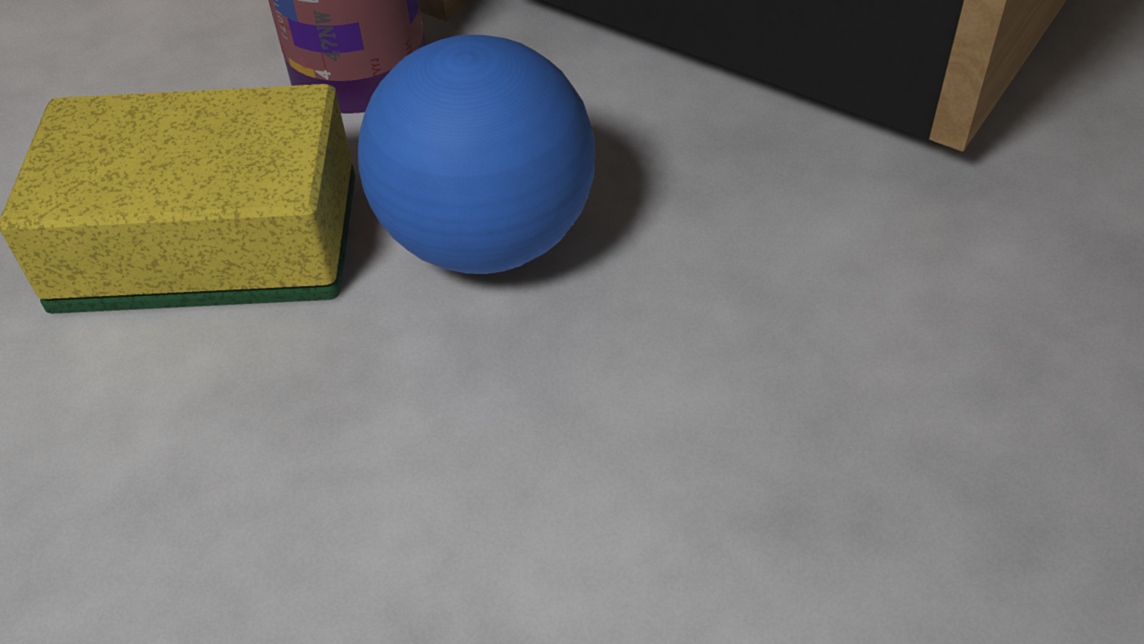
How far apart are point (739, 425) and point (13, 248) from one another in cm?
22.1

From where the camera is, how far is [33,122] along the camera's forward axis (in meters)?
0.436

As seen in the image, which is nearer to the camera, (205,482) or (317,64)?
(205,482)

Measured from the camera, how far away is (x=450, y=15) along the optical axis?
47.0cm

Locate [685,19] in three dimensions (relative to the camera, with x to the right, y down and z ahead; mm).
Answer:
(41, -109, 421)

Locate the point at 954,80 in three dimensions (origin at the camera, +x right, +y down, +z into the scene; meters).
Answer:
(0.122, -0.077, 0.372)

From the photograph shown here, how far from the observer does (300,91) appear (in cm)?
37.7

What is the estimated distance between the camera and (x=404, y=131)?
0.328m

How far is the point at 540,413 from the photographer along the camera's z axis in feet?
1.112

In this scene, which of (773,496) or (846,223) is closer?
(773,496)

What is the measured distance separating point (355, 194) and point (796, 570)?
19.9 cm

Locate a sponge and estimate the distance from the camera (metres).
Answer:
(184, 199), 0.345 metres

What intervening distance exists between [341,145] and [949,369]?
0.206m

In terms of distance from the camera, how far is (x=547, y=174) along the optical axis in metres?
0.332

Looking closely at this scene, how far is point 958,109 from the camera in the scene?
0.378m

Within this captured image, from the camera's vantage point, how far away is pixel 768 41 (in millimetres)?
407

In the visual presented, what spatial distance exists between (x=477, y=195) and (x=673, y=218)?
0.287 ft

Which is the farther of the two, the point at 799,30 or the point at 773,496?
the point at 799,30
